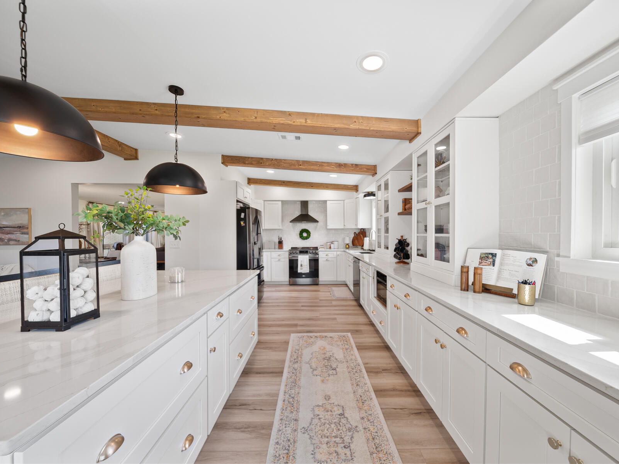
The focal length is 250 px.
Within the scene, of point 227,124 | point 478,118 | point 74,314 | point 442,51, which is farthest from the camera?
point 227,124

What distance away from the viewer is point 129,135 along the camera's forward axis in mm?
3568

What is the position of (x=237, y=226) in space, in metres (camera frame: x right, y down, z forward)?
(-1.12, -0.09, 4.01)

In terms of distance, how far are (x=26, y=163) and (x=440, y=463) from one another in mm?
6415

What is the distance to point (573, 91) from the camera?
1273 mm

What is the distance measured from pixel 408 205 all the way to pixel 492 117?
1.37 m

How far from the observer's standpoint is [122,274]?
152 cm

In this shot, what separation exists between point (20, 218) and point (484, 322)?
6212mm

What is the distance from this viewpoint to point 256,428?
166 cm

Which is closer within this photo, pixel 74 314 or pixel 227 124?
pixel 74 314

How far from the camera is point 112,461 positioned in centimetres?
78

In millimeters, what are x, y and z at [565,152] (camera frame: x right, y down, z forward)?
(1431, -446, 1334)

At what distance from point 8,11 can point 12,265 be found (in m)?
3.82

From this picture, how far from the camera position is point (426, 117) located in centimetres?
244

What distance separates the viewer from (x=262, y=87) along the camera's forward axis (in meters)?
2.16

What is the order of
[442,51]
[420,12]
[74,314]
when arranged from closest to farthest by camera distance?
[74,314] < [420,12] < [442,51]

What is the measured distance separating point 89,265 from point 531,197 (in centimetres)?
258

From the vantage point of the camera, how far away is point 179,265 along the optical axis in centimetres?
404

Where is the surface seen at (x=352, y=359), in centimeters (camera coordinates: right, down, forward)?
(44, 127, 247)

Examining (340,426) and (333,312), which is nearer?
(340,426)

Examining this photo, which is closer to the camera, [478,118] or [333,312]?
[478,118]

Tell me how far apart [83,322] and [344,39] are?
2048 mm

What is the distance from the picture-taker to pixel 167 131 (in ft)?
11.1
